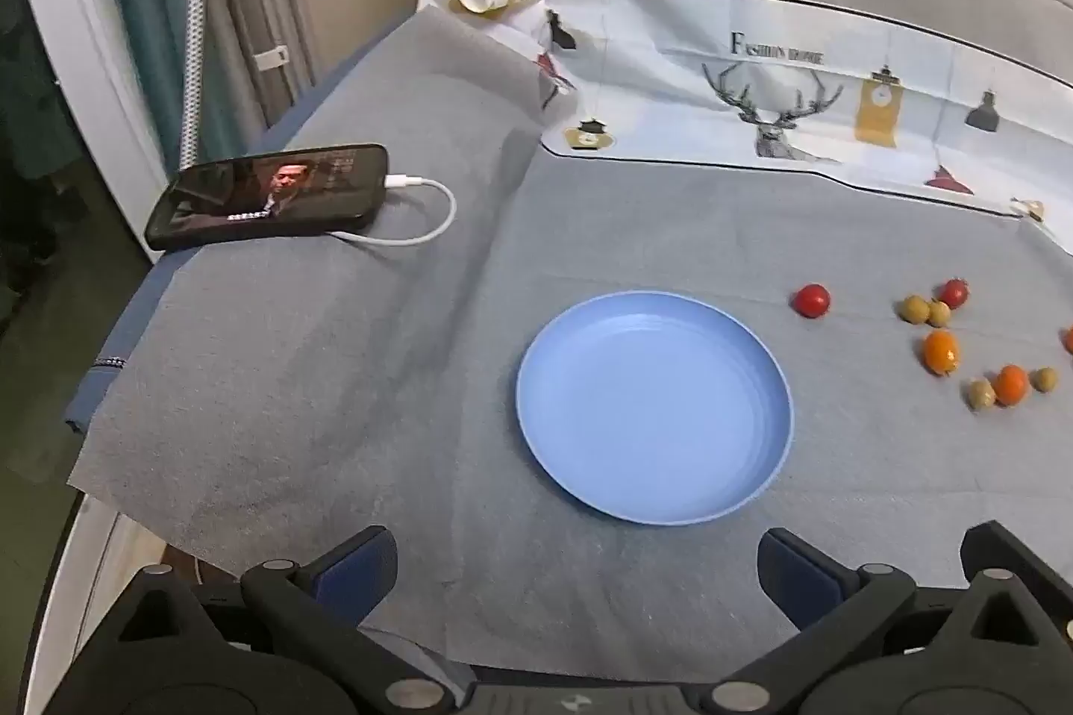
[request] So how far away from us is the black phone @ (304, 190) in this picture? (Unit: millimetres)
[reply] 283 mm
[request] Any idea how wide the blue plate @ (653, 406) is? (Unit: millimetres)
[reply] 193 mm
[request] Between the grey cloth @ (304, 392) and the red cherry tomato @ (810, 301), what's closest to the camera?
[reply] the grey cloth
